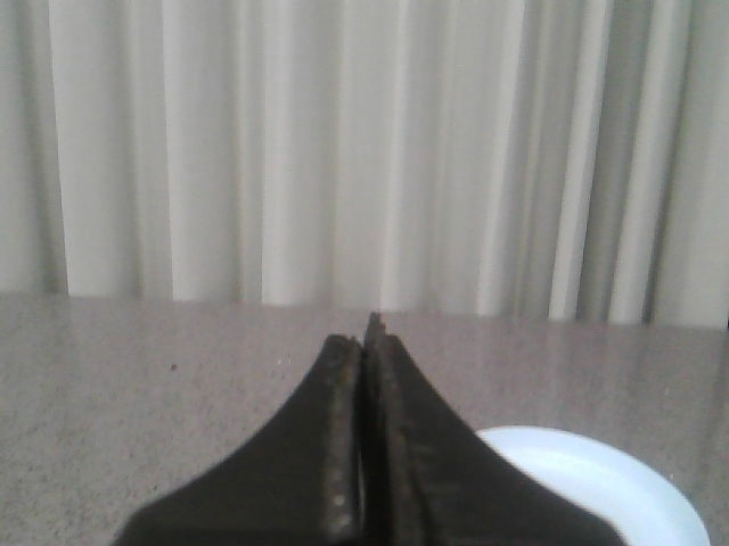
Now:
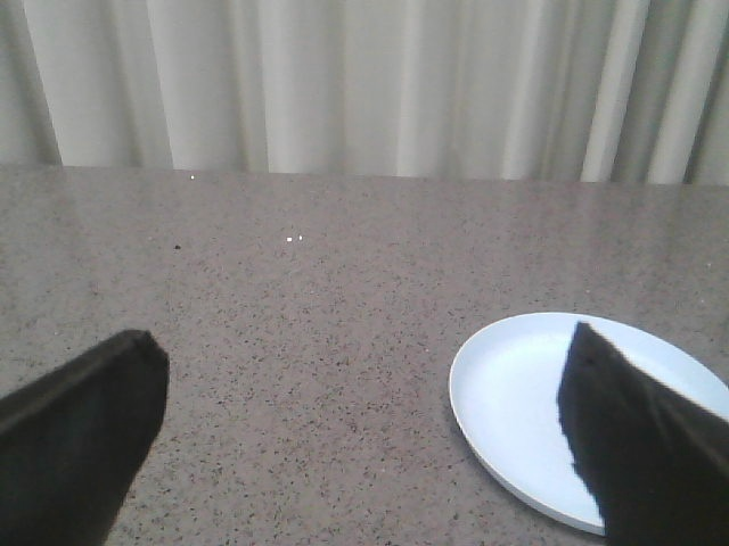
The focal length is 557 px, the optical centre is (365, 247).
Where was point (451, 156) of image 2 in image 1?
[430, 293]
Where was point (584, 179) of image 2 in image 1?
[552, 315]
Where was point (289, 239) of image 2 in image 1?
[279, 362]
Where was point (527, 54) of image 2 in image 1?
[493, 206]
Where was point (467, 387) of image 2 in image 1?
hidden
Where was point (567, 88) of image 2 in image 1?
[530, 236]
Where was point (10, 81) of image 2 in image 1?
[34, 218]
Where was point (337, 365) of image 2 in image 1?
hidden
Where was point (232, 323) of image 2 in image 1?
[222, 437]
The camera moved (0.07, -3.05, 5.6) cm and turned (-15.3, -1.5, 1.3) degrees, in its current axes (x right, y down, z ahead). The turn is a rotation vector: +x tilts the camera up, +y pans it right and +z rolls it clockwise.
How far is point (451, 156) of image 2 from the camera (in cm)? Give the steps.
Match in image 1: (430, 293)
Lens distortion: small
Without the rotation = (430, 293) rotated by (15.3, 1.5, -1.3) degrees = (445, 141)
Parallax in y = 141 - 156 = -15 px
Pixels from centre = 141 - 247 = -106 px
Depth = (focal length · move down - pixels from centre · move ahead) / parallax = (557 · (-3.05) - (-106) · 5.6) / (-15) = (-1698.85 - (-593.6)) / (-15) = -1105.25 / (-15) = 73.7 cm
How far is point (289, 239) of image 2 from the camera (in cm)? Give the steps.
Match in image 1: (279, 362)
Lens distortion: small
Without the rotation = (279, 362) rotated by (15.3, 1.5, -1.3) degrees = (296, 213)
Parallax in y = 213 - 239 = -26 px
Pixels from centre = 213 - 247 = -34 px
Depth = (focal length · move down - pixels from centre · move ahead) / parallax = (557 · (-3.05) - (-34) · 5.6) / (-26) = (-1698.85 - (-190.4)) / (-26) = -1508.45 / (-26) = 58.0 cm
